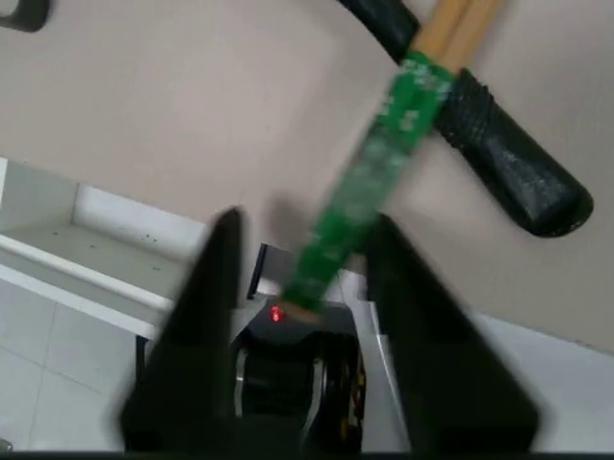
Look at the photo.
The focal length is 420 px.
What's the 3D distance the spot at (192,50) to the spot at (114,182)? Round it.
Around 6 cm.
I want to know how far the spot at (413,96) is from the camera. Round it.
Around 11 cm.
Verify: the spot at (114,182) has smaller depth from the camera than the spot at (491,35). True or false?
False.
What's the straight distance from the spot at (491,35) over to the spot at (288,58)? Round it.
Around 6 cm.
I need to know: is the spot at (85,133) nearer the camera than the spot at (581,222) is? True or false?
False.
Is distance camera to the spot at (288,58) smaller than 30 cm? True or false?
True.
